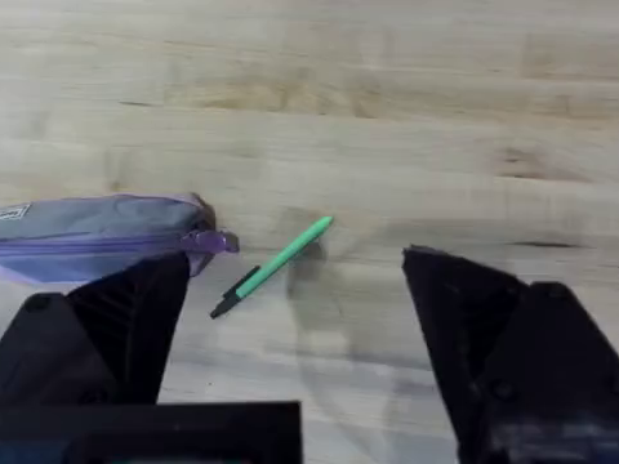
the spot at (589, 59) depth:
426mm
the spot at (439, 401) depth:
424mm
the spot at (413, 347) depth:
428mm
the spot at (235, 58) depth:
456mm
